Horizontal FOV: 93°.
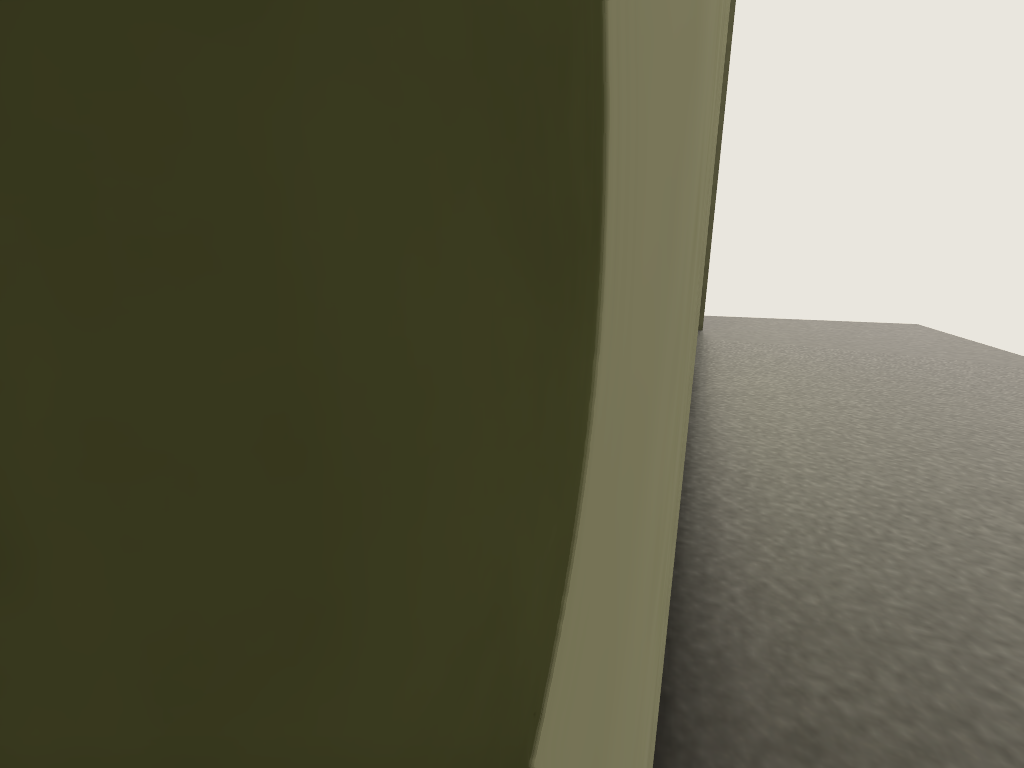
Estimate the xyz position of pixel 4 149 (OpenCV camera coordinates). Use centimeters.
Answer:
(-10.2, -4.7, 9.7)

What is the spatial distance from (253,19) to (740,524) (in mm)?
1668

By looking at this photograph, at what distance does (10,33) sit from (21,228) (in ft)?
0.12

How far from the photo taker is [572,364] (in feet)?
1.85

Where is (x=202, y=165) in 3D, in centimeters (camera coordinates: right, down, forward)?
(-8.7, -6.1, 13.5)

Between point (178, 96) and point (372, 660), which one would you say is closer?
point (178, 96)

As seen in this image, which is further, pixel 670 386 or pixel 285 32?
pixel 285 32

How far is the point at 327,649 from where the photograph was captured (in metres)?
0.20

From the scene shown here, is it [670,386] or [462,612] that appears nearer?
[670,386]

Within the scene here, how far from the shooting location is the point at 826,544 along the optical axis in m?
1.40

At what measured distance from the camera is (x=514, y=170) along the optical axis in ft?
1.14

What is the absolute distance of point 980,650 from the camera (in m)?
1.02

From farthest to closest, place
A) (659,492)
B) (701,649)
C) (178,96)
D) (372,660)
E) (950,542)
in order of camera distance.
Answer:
(950,542) > (701,649) > (372,660) > (178,96) > (659,492)

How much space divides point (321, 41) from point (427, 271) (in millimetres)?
104

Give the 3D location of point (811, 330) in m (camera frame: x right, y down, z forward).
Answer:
(3.527, -0.630, 5.683)

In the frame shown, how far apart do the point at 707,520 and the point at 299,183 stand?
160.9 centimetres

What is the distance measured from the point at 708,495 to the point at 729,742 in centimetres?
94.9

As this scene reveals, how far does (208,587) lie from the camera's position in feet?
0.49

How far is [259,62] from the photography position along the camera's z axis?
0.488 feet

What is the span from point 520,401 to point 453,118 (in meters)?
0.22

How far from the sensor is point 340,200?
0.19m

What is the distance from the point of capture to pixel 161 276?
0.13 m

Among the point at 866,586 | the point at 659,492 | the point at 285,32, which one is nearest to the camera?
the point at 659,492
